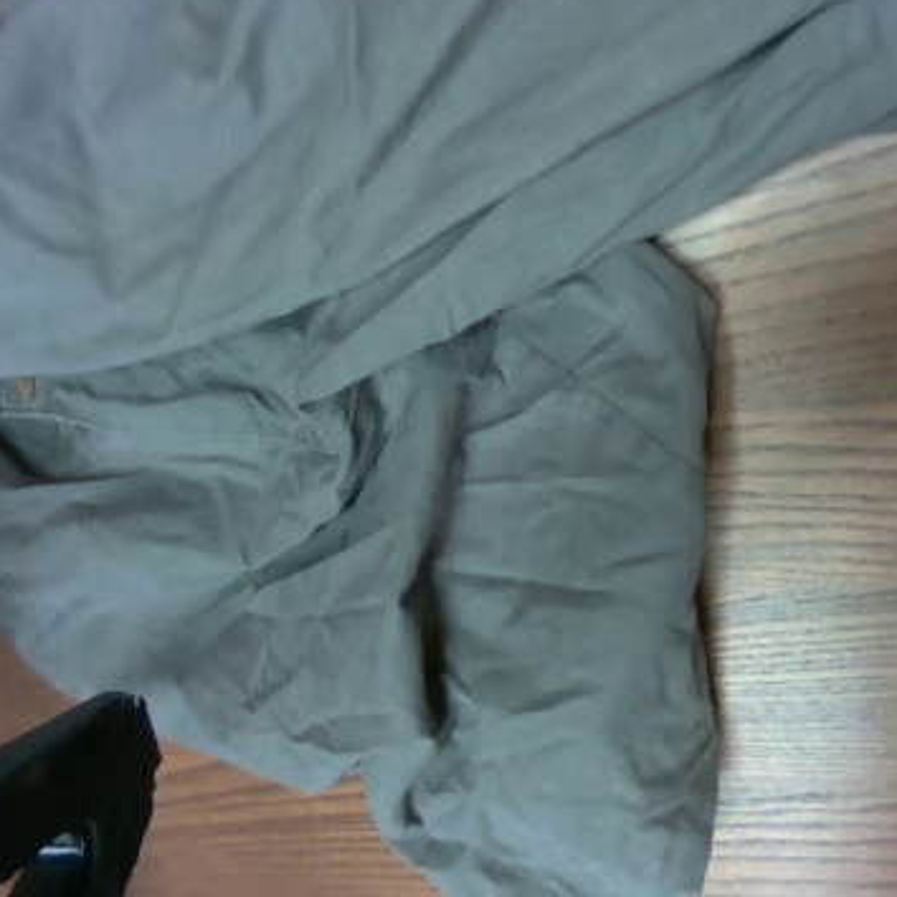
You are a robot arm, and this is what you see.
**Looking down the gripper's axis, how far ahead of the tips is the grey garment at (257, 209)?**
Roughly 9.0 inches.

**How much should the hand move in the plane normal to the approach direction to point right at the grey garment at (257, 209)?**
Move 4.0 inches left and 0.9 inches up.

